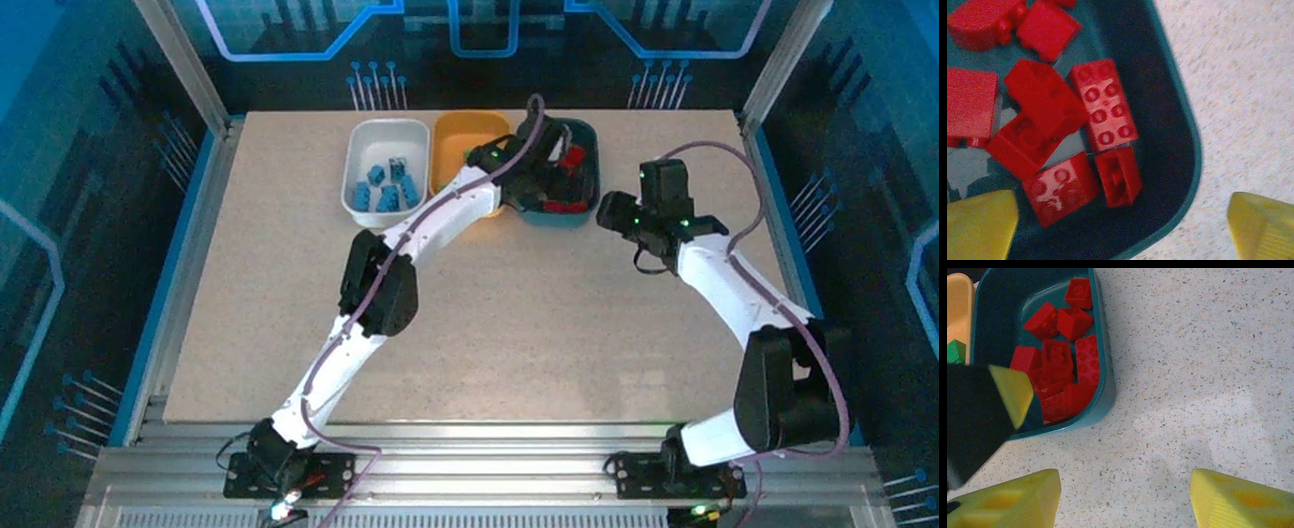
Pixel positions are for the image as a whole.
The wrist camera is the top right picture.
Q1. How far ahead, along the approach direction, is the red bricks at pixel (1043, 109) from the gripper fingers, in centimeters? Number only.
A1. 6.5

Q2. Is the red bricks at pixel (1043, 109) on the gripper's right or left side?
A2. left

